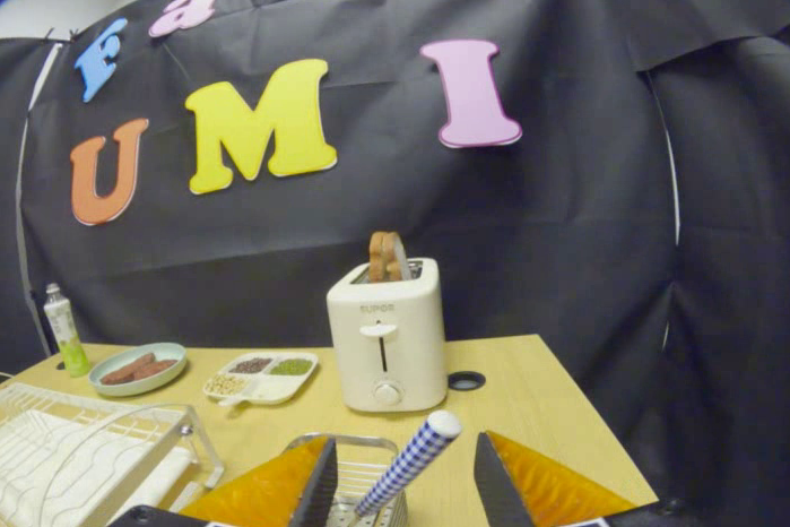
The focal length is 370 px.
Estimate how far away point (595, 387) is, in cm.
74.6
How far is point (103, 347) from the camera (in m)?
0.715
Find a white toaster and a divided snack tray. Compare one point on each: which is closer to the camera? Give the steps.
White toaster: pixel (388, 327), depth ≈ 36.2 cm
Divided snack tray: pixel (246, 381), depth ≈ 48.7 cm
Depths: 36.2 < 48.7
Answer: white toaster
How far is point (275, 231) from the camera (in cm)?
68.7
